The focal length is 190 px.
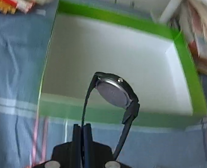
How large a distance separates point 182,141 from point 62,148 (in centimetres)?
31.2

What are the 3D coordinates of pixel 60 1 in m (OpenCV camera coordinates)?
(-0.077, -0.155, 0.322)

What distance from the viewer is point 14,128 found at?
0.823ft

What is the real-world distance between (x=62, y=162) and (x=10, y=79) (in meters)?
0.249

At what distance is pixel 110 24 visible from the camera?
1.238 feet

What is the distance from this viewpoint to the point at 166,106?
36.3 cm

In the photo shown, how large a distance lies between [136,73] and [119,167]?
1.034 feet

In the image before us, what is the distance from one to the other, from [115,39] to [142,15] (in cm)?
19.5

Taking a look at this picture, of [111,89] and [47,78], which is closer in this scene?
[111,89]

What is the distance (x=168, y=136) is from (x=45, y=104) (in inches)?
9.13

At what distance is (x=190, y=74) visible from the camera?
0.353 meters

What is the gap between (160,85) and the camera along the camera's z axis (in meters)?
0.388

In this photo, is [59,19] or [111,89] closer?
[111,89]

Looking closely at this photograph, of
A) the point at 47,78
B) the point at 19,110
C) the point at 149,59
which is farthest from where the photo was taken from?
the point at 149,59

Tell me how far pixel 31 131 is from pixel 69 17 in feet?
0.749

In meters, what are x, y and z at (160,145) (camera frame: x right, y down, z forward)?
(0.105, 0.109, 0.317)

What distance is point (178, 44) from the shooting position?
0.404 metres

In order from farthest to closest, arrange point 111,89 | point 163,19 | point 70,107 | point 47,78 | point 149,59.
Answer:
point 163,19 > point 149,59 > point 47,78 > point 70,107 > point 111,89

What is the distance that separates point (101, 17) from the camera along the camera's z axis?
1.176 feet

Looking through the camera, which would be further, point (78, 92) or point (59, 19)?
point (59, 19)

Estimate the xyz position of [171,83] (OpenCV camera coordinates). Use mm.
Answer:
(154, -2, 404)

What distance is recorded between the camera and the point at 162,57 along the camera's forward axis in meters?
0.438

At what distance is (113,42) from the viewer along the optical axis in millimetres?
405
